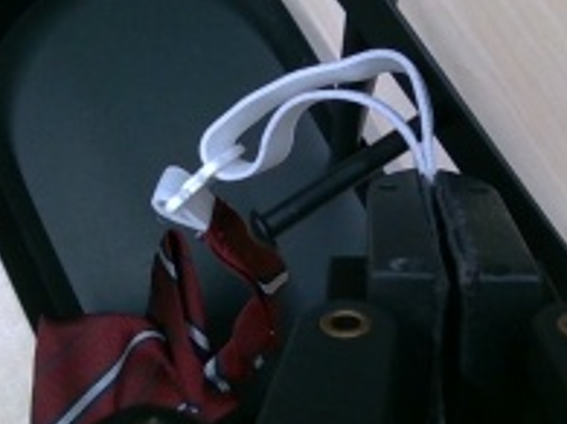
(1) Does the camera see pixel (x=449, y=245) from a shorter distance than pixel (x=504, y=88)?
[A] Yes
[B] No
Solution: [A] Yes
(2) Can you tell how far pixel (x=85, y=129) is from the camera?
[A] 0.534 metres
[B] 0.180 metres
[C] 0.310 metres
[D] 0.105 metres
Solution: [C] 0.310 metres
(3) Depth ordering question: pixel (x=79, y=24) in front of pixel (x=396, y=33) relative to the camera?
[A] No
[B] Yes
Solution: [A] No
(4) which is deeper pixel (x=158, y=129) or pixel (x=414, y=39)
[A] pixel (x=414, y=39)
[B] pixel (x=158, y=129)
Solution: [B] pixel (x=158, y=129)
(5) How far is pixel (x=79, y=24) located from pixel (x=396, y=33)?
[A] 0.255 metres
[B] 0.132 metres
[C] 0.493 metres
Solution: [A] 0.255 metres
